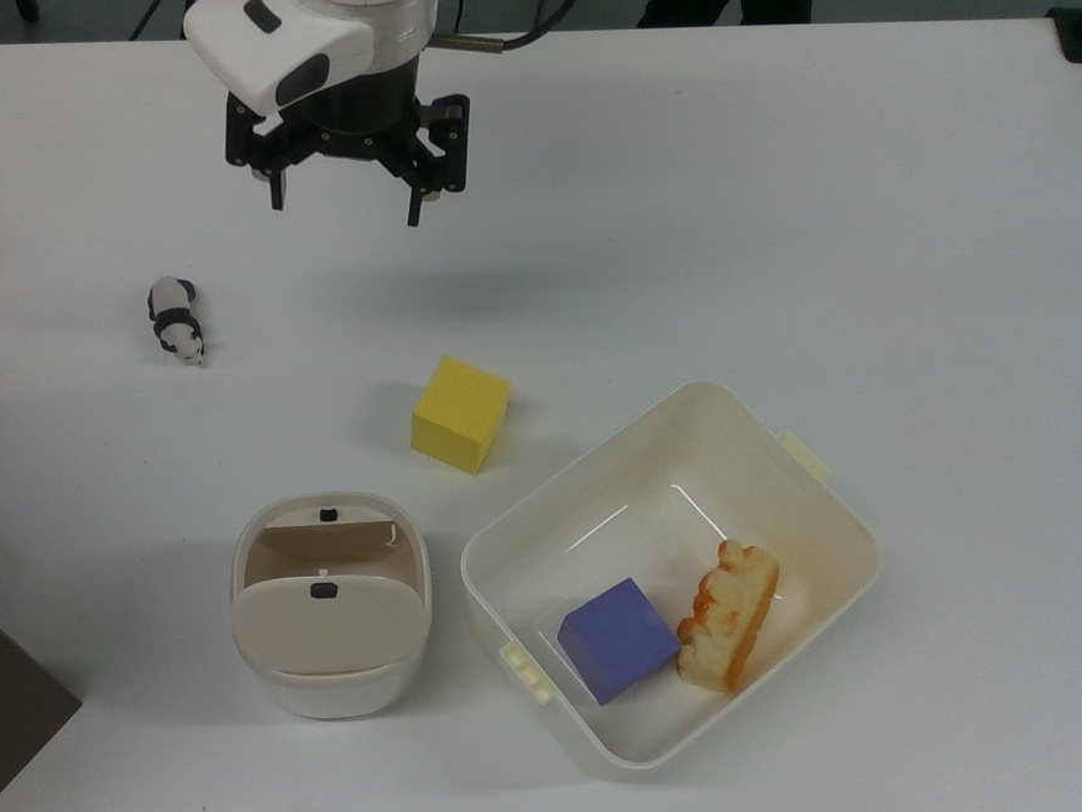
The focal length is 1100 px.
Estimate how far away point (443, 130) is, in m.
0.65
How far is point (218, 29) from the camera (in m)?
0.54
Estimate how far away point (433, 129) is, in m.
0.66
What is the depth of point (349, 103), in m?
0.60
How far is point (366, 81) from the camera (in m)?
0.58
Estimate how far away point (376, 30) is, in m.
0.54
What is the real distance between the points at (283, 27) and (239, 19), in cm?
2.4
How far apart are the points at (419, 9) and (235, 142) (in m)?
0.17
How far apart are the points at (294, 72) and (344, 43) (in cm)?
2.8
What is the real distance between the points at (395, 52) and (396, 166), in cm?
11.4
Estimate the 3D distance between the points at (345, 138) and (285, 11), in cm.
13.1
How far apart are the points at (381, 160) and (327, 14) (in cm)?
14.3
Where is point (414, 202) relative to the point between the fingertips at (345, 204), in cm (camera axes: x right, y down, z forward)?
4.7, 0.4, -2.5
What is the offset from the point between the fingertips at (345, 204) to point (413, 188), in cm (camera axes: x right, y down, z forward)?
4.6, -0.1, -4.1
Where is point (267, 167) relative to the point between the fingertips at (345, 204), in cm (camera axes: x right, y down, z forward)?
-4.5, -1.3, -4.9
